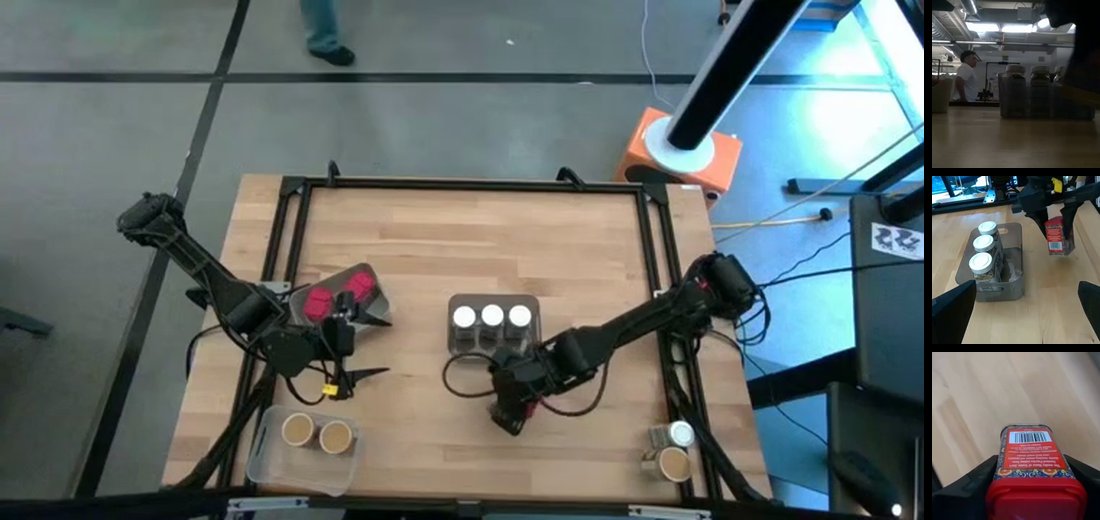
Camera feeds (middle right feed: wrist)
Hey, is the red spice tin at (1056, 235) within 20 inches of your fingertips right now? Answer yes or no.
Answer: Yes.
